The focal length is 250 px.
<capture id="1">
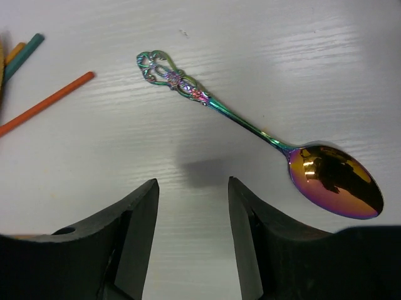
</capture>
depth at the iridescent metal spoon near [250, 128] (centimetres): 15.3
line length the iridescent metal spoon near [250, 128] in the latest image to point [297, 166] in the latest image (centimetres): 3.7
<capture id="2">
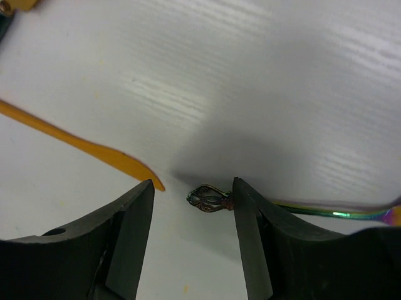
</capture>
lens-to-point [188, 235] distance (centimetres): 18.2
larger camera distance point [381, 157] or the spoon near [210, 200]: spoon near [210, 200]
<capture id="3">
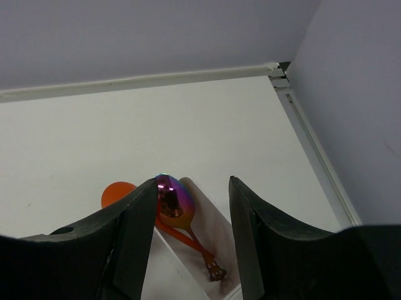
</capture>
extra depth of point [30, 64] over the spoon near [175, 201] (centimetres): 18.0
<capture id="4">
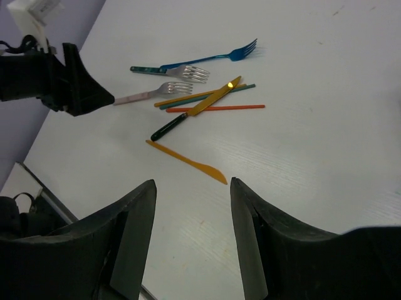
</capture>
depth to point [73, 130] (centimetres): 61.2
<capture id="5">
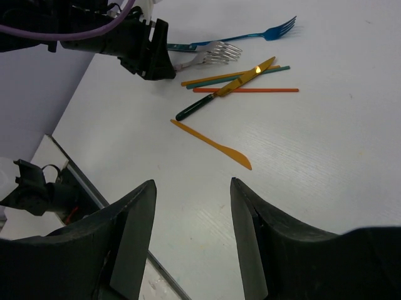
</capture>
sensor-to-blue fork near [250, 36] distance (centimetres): 41.6
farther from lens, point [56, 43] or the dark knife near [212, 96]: dark knife near [212, 96]
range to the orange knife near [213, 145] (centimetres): 40.0
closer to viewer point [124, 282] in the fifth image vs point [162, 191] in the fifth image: point [124, 282] in the fifth image
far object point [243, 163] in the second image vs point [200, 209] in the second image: point [200, 209] in the second image
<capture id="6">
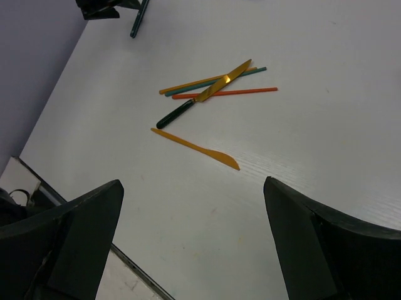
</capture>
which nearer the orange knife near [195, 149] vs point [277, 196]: point [277, 196]
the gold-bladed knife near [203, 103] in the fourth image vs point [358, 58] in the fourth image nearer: point [358, 58] in the fourth image
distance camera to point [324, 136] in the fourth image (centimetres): 31.9
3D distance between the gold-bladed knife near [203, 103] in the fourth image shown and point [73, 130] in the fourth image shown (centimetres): 37.5
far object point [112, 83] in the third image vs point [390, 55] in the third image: point [112, 83] in the third image
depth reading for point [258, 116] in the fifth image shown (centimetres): 37.0
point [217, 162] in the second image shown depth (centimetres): 15.0
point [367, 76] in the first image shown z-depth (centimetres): 13.6
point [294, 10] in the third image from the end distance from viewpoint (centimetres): 39.0
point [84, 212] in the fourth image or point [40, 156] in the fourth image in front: point [84, 212] in the fourth image
